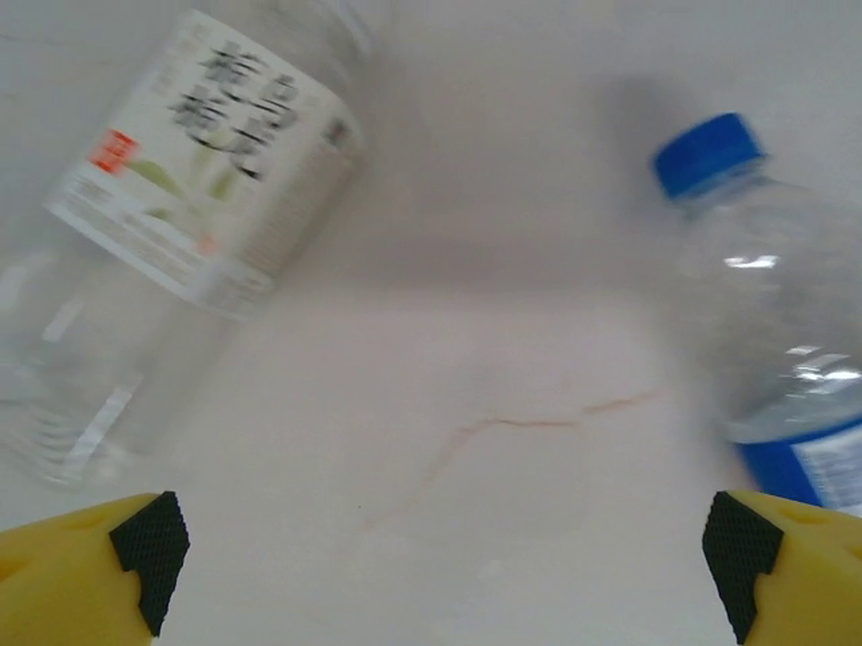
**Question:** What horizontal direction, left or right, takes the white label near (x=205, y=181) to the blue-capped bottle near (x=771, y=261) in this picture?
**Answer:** Right.

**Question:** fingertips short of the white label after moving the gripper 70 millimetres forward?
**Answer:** Yes.

